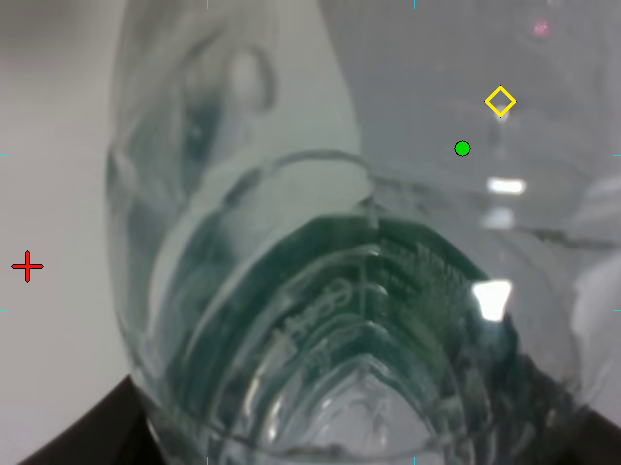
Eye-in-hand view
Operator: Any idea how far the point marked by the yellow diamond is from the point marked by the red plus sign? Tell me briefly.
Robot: Looks like 9.1 inches.
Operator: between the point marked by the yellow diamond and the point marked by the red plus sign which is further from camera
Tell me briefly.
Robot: The point marked by the yellow diamond, by depth.
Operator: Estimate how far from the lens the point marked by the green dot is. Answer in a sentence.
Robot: The depth is 11.7 inches.
